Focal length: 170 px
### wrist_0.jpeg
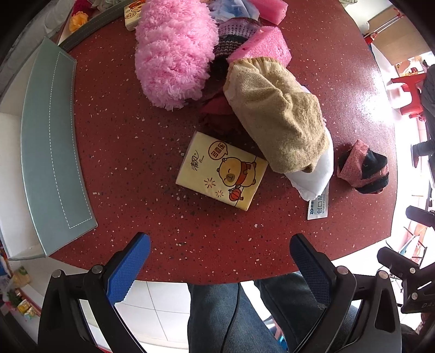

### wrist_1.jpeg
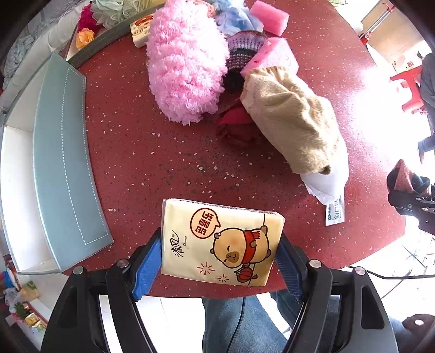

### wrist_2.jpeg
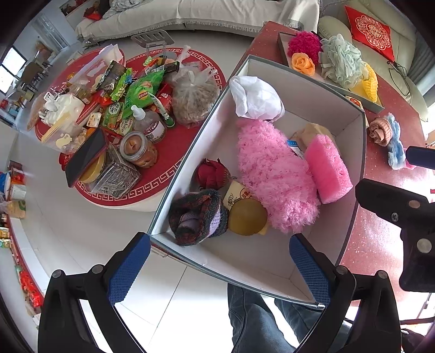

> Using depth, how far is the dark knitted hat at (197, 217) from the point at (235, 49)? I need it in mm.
1382 millimetres.
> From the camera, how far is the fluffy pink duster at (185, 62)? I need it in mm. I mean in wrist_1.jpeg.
108 millimetres.
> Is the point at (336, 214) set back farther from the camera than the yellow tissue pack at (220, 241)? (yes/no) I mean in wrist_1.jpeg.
Yes.
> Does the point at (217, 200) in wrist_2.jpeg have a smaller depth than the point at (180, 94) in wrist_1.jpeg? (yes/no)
No.
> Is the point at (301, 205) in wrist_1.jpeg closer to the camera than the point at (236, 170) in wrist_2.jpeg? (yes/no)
Yes.
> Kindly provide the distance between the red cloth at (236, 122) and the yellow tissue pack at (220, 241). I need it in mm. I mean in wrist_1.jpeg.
113 millimetres.
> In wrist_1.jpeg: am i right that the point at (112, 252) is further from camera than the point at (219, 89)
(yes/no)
Yes.
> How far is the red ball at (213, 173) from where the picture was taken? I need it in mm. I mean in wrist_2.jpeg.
210 millimetres.
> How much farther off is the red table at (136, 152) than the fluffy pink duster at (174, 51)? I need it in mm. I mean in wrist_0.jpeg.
70 millimetres.
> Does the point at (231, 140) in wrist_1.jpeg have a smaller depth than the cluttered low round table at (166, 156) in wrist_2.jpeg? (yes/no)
Yes.
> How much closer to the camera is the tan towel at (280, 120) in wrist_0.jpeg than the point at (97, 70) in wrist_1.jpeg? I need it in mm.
79 millimetres.
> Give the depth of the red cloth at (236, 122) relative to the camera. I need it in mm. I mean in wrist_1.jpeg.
155 millimetres.
